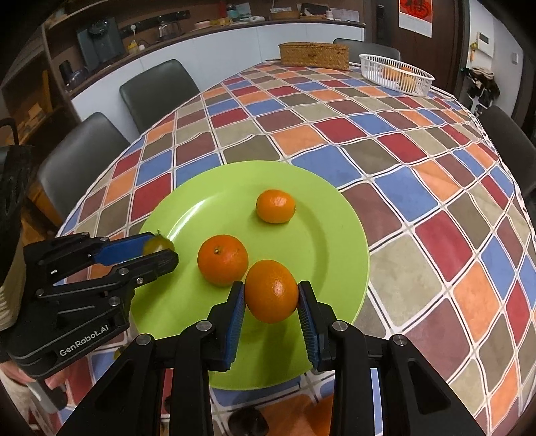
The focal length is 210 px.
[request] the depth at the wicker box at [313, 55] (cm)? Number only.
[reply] 52.4
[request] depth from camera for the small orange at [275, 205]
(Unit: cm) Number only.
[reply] 17.6
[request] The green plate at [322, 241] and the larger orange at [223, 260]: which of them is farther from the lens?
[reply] green plate
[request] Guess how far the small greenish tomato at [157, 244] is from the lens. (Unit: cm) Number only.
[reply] 14.9
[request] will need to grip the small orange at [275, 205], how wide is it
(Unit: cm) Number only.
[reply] 3.5
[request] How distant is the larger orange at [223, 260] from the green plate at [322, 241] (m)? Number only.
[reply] 0.083
